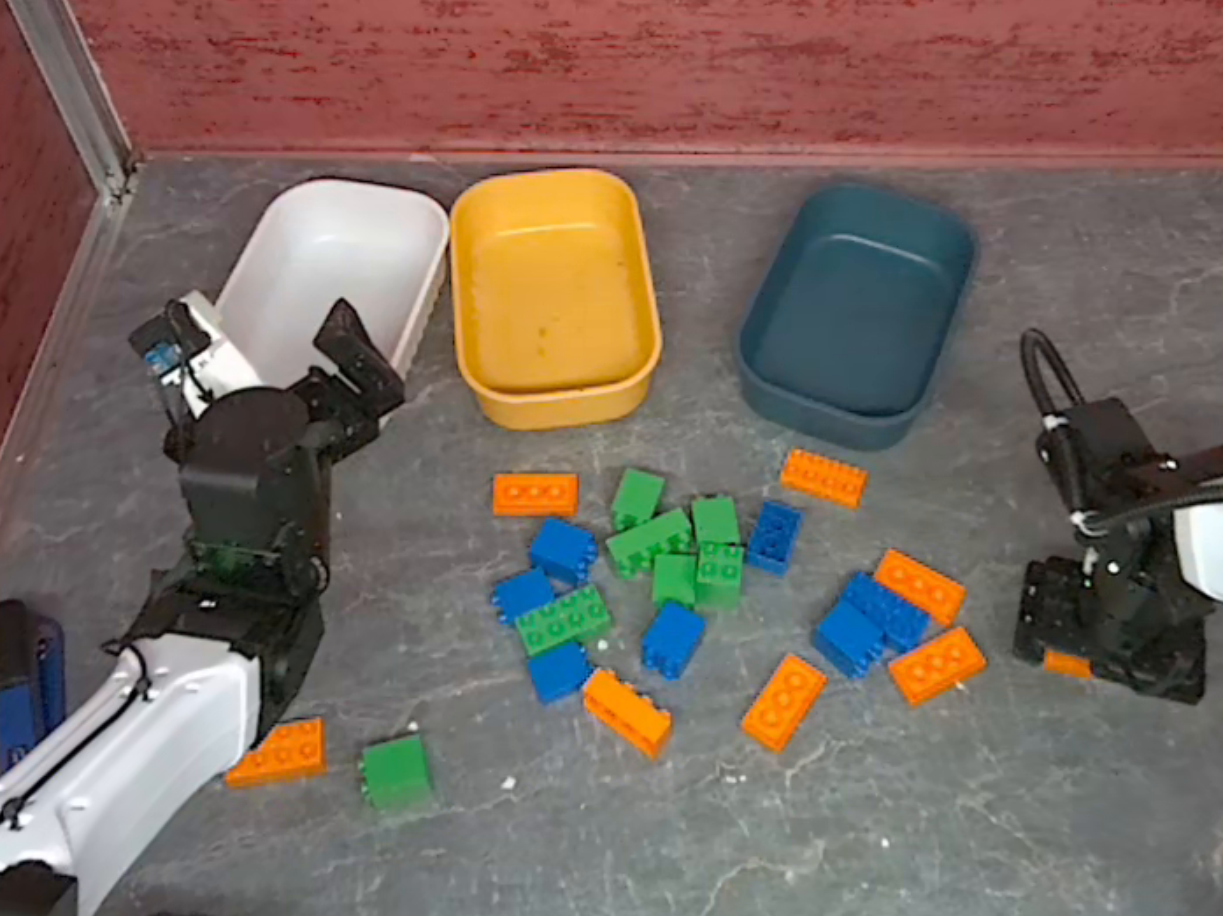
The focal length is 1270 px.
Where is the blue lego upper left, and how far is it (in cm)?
(560, 548), 95.9 cm
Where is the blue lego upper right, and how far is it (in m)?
(779, 527), 0.972 m
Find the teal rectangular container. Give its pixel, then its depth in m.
(844, 325), 1.135 m
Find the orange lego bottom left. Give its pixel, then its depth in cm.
(622, 708), 87.2 cm
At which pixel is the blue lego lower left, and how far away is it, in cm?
(553, 678), 90.9 cm
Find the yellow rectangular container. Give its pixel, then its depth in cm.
(553, 325), 110.6 cm
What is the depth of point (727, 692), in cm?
90.5
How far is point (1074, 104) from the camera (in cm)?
122.4
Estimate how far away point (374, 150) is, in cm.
126.9
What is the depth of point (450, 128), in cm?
125.7
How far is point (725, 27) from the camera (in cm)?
114.7
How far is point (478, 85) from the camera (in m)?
1.204
